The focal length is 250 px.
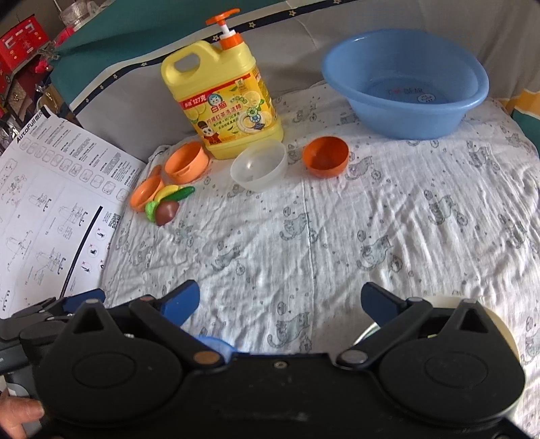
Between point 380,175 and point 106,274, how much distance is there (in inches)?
21.15

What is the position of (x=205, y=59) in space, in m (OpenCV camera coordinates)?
(-0.112, -0.245, 0.308)

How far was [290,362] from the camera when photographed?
2.18 inches

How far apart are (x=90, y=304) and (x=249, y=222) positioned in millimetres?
282

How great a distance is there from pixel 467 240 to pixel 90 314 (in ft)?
1.062

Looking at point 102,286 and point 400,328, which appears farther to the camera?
point 102,286

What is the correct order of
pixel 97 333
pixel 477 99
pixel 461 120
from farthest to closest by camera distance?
pixel 461 120
pixel 477 99
pixel 97 333

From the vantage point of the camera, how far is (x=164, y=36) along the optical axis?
413 millimetres

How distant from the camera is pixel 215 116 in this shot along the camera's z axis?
1.253 ft

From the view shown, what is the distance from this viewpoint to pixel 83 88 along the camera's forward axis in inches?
18.91

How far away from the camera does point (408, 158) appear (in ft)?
1.042

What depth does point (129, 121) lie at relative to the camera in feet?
1.869

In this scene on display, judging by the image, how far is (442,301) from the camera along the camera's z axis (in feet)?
0.617

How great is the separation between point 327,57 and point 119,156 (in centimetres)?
64.0

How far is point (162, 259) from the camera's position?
376 mm

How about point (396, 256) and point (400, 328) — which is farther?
point (396, 256)

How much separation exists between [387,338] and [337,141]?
0.317m

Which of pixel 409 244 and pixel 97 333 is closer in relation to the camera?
pixel 97 333

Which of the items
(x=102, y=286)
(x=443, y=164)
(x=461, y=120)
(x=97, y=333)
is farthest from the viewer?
(x=102, y=286)

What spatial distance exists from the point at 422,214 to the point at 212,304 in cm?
28.2

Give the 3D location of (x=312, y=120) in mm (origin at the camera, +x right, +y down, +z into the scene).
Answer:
(60, -190, 438)

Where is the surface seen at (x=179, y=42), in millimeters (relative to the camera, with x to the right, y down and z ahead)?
(-233, -415, 435)

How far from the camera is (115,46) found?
41.1 cm
